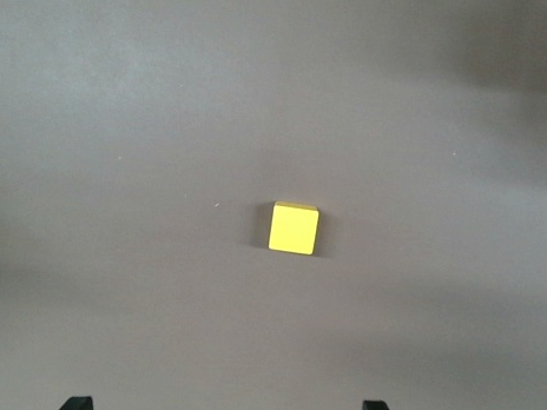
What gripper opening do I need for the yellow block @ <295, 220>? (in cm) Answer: About 5.1 cm.
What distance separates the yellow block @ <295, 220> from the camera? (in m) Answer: Around 0.511 m.
